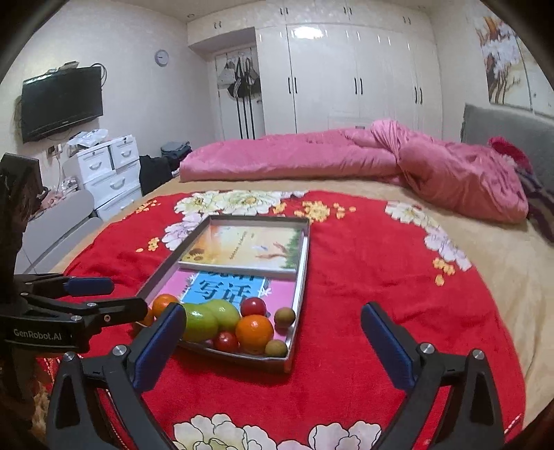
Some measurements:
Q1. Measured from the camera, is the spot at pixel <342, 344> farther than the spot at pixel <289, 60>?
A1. No

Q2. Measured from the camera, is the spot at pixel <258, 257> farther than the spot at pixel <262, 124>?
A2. No

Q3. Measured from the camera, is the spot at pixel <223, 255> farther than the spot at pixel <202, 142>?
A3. No

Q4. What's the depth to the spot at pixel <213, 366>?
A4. 20.3 cm

